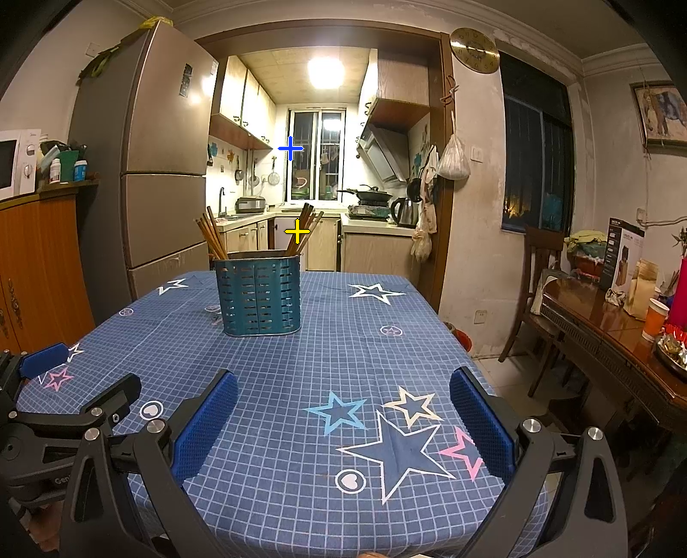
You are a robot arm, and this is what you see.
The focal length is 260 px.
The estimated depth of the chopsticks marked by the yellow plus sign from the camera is 41.8 cm.
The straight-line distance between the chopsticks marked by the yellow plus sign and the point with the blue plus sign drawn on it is 341.2 cm.
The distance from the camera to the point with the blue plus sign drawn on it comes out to 319.4 cm.
